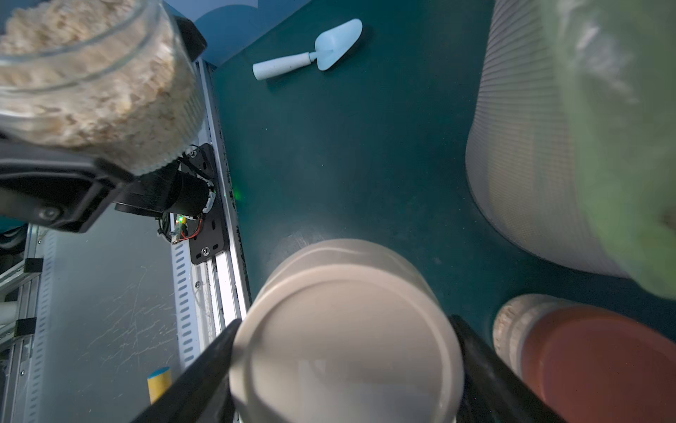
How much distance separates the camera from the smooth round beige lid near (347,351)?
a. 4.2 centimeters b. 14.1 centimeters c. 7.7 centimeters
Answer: c. 7.7 centimeters
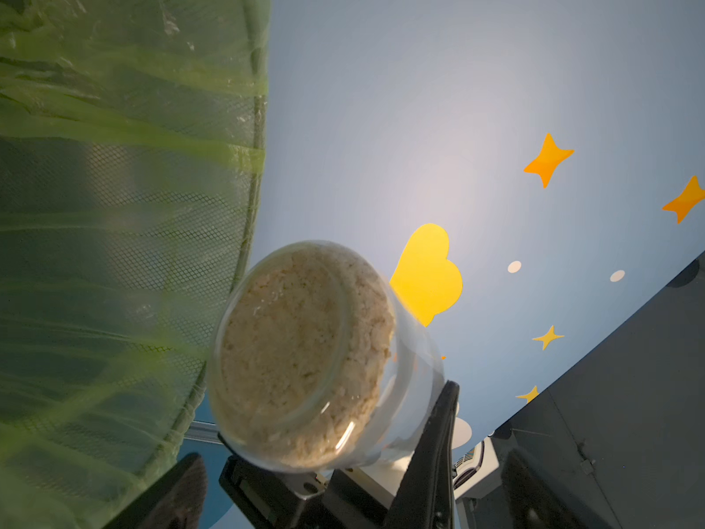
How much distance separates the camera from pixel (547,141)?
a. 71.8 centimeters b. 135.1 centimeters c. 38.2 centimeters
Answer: c. 38.2 centimeters
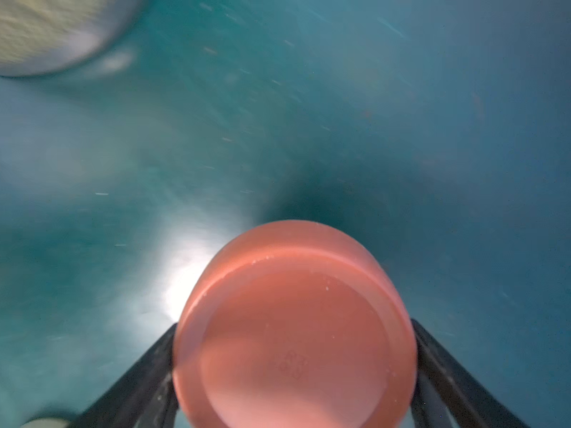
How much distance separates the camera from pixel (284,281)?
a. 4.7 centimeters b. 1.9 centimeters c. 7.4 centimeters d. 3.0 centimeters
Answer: c. 7.4 centimeters
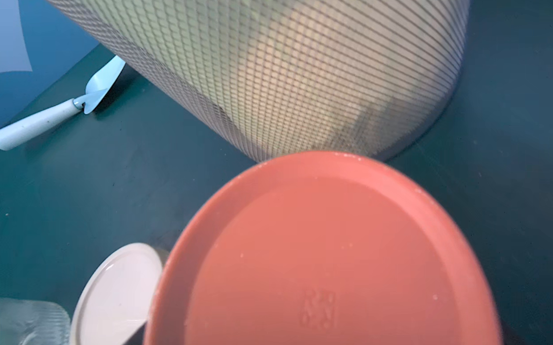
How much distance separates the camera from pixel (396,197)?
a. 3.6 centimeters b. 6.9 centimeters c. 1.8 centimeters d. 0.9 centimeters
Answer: b. 6.9 centimeters
